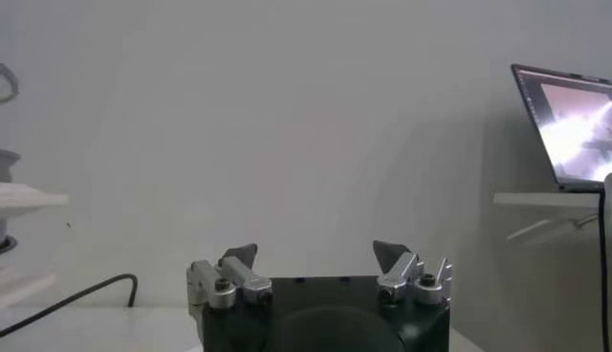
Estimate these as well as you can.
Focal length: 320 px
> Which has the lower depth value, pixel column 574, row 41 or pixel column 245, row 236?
pixel column 245, row 236
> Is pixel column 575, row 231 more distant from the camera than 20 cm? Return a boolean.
true
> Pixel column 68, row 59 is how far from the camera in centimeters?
50.7
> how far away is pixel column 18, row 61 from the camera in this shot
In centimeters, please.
49.8
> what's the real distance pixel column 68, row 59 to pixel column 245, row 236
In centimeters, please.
40.7
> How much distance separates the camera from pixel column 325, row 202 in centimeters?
55.8
